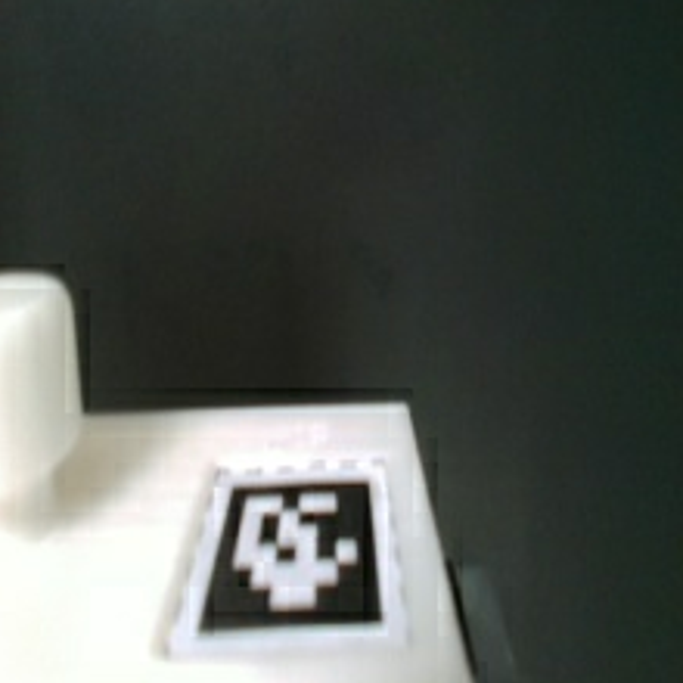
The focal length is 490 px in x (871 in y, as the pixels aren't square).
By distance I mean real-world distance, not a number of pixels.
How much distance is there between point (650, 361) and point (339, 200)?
0.094 m

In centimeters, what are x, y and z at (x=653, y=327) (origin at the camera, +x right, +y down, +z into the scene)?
(8.9, -0.2, 14.0)

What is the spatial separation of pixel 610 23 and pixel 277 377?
102 millimetres

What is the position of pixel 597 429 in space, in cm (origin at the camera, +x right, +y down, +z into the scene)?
(7.6, 1.5, 14.5)

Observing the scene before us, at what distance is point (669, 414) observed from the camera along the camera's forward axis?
145 millimetres

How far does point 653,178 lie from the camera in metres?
0.133

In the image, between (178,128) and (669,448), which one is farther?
(669,448)

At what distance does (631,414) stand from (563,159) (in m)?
0.049

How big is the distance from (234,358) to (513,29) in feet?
0.291

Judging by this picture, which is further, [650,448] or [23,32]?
[650,448]

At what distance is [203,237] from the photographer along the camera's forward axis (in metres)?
0.131

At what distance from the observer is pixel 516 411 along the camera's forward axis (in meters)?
0.143

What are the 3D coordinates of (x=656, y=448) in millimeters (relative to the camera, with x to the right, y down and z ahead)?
(94, 18, 147)

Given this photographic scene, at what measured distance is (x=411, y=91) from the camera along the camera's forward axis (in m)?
0.127

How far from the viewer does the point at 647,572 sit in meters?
0.155

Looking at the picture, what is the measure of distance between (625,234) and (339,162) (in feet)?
0.261

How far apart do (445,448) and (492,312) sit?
0.026 meters

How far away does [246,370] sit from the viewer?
0.138 m

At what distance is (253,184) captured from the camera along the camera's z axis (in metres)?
0.129

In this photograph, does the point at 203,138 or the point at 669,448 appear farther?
the point at 669,448

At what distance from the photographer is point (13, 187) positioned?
0.417 ft
